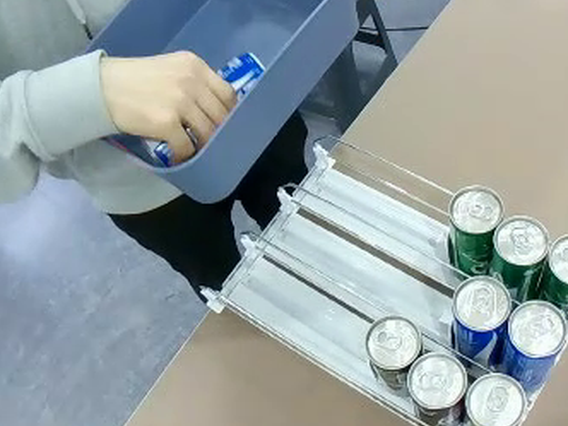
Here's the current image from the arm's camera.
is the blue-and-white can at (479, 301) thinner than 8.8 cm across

Yes.

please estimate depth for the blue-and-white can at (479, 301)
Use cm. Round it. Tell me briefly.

In this image, the depth of the blue-and-white can at (479, 301) is roughly 53 cm.

